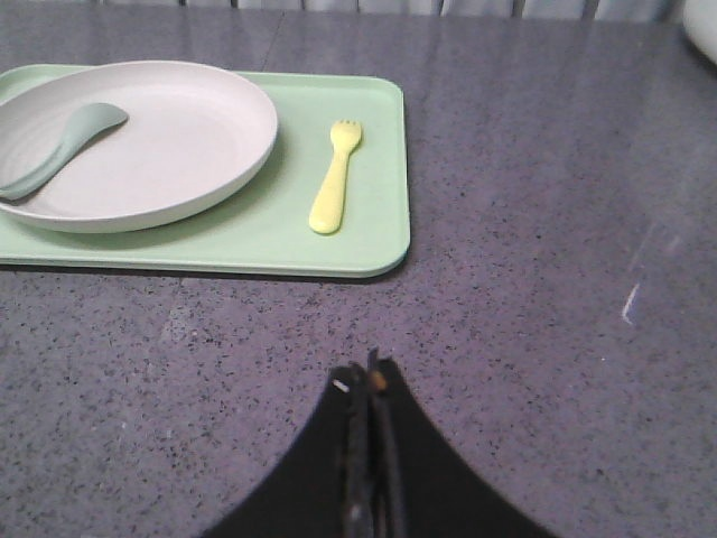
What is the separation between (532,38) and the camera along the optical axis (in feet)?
2.131

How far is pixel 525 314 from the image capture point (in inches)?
13.16

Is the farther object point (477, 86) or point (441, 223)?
point (477, 86)

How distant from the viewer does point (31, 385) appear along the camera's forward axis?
0.292 metres

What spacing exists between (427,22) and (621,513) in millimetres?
588

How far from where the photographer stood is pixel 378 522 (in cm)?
7.5

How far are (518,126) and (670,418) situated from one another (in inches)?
11.66

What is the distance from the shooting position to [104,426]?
276mm

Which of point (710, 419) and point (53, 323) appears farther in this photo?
point (53, 323)

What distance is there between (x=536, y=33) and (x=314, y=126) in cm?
33.9

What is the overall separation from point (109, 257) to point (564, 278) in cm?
28.9

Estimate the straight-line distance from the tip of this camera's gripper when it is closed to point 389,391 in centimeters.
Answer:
2.0

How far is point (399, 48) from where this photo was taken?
24.57 inches

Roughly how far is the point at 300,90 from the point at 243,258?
241 millimetres

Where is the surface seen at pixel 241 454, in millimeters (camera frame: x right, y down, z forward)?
(-54, 95, 265)

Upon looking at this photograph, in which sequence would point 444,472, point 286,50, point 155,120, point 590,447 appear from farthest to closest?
point 286,50
point 155,120
point 590,447
point 444,472

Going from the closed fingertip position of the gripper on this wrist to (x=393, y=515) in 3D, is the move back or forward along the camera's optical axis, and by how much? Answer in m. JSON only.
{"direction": "back", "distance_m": 0.052}

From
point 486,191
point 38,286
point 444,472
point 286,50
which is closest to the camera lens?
point 444,472

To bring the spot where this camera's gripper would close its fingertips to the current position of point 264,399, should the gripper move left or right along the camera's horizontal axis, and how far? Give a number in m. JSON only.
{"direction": "left", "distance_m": 0.050}

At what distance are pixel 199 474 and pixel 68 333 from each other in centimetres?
12.3

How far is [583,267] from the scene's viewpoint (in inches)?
14.40

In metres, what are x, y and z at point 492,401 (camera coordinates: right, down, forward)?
(0.072, 0.076, 0.289)

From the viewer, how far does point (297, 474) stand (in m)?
0.075

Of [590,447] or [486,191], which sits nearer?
[590,447]

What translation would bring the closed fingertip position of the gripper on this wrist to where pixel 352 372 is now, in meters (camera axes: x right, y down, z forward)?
(-0.004, -0.007, 0.001)

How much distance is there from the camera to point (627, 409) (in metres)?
0.288

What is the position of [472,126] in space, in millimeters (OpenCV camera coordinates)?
(106, -118, 500)
